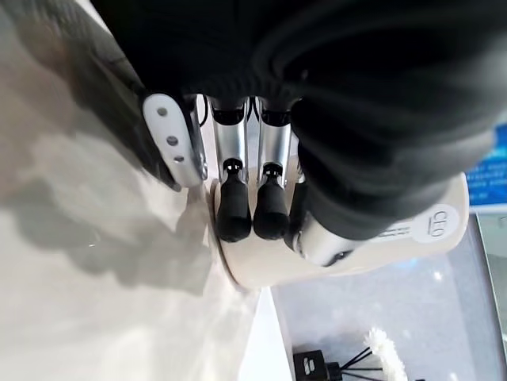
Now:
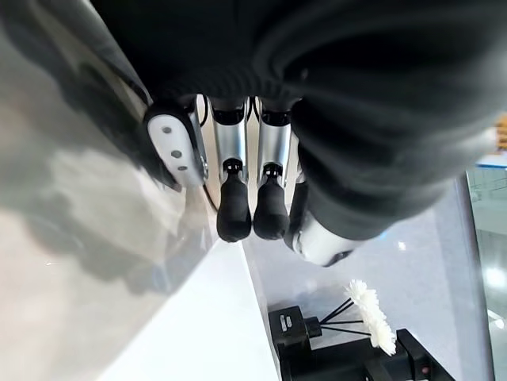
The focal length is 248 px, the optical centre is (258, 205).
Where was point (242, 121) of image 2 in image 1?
on the gripper
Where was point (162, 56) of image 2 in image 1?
on the gripper
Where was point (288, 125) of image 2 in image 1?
on the gripper
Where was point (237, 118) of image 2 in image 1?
on the gripper
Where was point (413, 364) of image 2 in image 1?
out of view
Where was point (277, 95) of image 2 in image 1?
on the gripper
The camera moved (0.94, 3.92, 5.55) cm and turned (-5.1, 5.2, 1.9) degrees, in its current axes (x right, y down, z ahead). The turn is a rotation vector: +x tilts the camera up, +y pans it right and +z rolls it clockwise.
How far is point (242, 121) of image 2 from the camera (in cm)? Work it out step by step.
Same point in image 1: it moves with the camera, so can't triangulate
Estimated depth ≈ 12.6 cm
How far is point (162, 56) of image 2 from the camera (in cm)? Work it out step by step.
Same point in image 1: it moves with the camera, so can't triangulate
Estimated depth ≈ 6.4 cm
